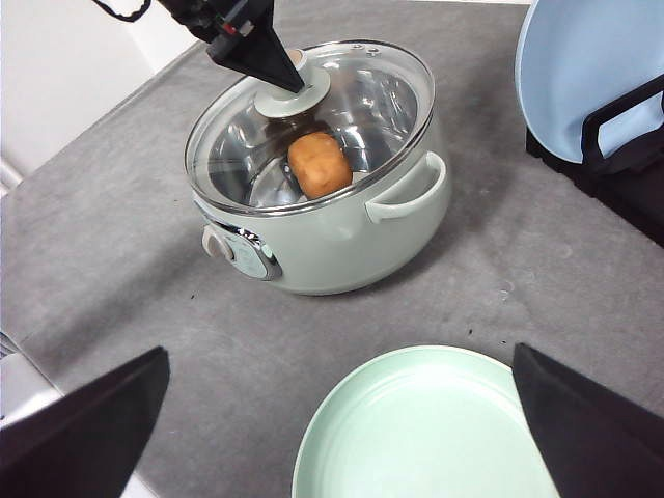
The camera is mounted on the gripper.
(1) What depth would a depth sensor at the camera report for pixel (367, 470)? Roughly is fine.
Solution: Somewhere near 35 centimeters.
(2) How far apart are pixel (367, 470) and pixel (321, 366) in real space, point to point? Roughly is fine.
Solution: Close to 10 centimeters.
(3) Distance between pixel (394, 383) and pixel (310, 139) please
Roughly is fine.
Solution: It comes to 25 centimeters.
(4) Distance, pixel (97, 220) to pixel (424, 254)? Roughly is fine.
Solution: Straight line: 47 centimeters.
